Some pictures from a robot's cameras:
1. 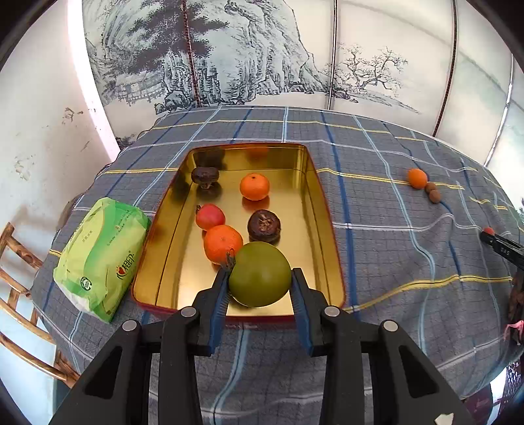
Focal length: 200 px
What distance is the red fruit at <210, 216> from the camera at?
0.220 meters

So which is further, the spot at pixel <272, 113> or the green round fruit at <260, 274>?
the spot at pixel <272, 113>

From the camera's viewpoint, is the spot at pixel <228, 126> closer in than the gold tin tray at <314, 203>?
no

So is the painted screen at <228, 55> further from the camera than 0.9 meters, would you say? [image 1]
no

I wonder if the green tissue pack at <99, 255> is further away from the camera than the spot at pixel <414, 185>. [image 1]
no

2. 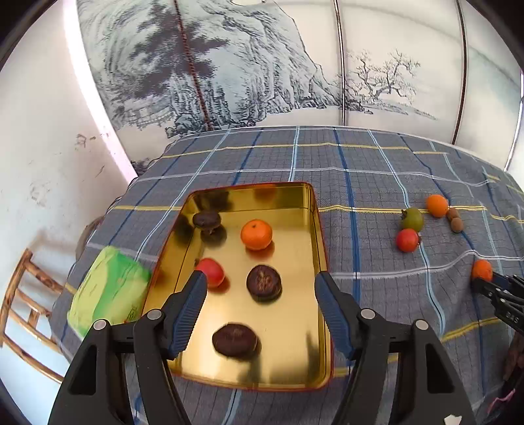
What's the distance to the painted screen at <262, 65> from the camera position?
0.503 meters

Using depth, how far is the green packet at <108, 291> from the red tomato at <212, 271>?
0.131 meters

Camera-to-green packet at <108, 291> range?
0.173 meters

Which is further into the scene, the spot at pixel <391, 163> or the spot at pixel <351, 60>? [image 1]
the spot at pixel <351, 60>

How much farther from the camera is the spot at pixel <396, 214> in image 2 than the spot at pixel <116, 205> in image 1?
0.064 meters

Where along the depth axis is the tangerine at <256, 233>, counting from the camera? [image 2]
0.239 meters

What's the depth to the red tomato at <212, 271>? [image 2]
0.212 meters

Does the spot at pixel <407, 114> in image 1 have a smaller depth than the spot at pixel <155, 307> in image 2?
no

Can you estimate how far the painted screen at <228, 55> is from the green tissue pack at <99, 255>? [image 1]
0.701 meters

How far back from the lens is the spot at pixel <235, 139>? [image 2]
0.513 meters

